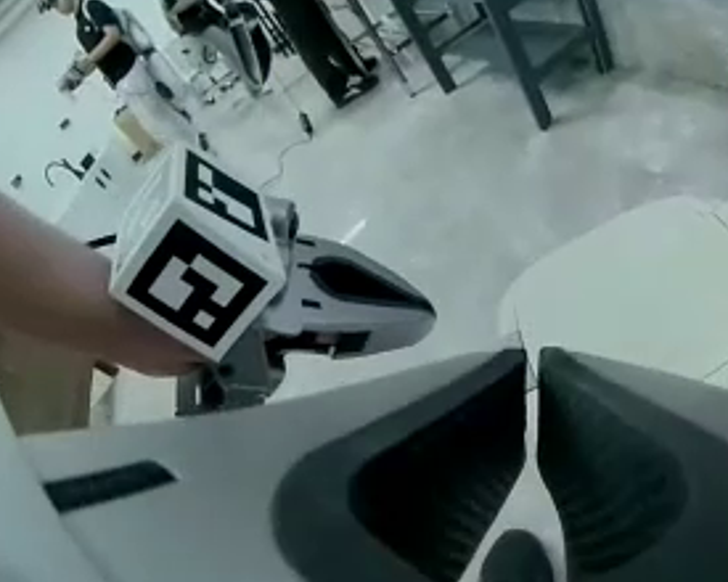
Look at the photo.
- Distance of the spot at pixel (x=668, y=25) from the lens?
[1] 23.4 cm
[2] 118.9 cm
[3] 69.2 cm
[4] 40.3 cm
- 3
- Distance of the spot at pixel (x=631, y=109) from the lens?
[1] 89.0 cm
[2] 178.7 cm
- 1
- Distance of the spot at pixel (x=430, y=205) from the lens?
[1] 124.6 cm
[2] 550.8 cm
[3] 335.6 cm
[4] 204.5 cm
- 1
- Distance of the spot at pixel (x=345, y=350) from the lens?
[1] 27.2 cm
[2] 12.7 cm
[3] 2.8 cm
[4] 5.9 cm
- 1
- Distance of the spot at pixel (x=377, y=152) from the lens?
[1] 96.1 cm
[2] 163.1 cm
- 2
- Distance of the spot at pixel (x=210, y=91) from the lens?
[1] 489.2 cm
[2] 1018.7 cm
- 1
